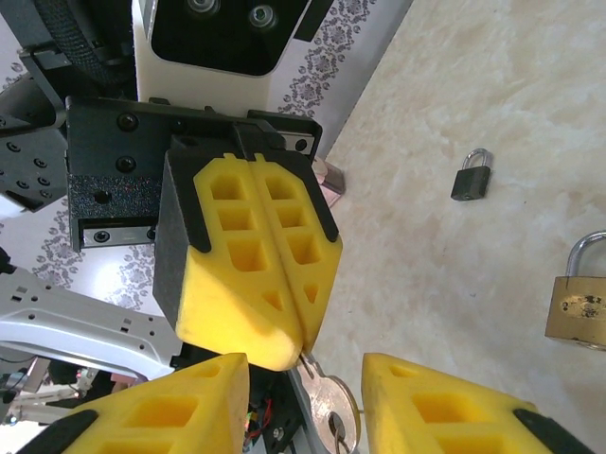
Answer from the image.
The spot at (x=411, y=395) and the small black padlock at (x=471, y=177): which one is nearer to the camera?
the spot at (x=411, y=395)
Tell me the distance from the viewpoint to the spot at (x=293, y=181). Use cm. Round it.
13 cm
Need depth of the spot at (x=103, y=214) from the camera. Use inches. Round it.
5 in
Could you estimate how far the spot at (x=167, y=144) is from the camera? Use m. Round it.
0.13 m
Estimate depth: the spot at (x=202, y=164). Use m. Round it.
0.12 m
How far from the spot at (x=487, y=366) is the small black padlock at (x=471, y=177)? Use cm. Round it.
17 cm
